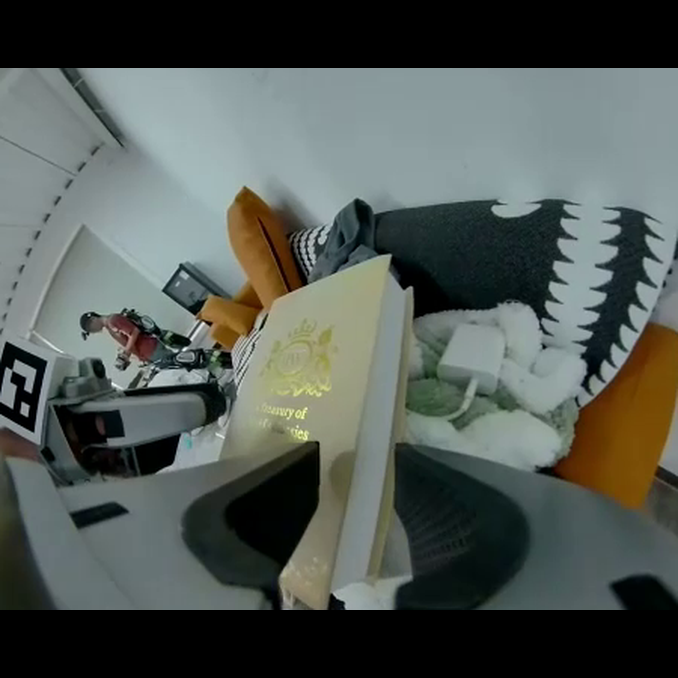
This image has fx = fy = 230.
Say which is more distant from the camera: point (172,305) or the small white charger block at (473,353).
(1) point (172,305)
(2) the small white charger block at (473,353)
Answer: 1
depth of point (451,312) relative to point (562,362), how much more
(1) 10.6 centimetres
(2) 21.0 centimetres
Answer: 1
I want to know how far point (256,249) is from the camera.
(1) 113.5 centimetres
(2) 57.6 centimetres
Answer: 2
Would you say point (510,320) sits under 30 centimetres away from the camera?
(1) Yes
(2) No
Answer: 1
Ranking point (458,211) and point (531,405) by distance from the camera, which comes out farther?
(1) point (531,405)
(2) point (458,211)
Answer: 2
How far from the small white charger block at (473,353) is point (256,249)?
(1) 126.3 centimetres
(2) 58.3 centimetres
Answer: 2
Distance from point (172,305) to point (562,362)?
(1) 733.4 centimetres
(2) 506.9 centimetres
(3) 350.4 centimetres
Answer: 3
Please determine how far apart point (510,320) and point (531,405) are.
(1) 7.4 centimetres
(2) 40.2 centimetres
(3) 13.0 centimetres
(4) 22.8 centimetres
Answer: 1
